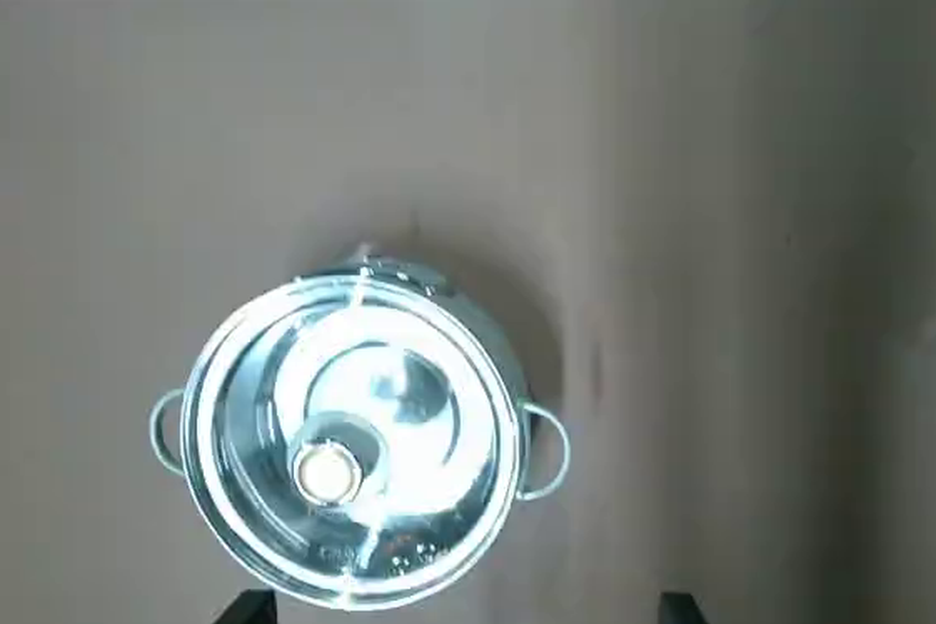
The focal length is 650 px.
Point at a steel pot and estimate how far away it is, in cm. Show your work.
Pixel: (356, 442)
Edges: (239, 307), (478, 560)
Apparent span = √((478 - 239)² + (560 - 307)²) = 348 px
Physical span ≈ 24.9 cm
Depth = focal length × physical span / apparent span = 650 × 24.9 / 348 = 46.5 cm
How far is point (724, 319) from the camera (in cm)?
56.3
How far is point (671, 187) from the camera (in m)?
0.55
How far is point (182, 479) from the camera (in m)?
0.60
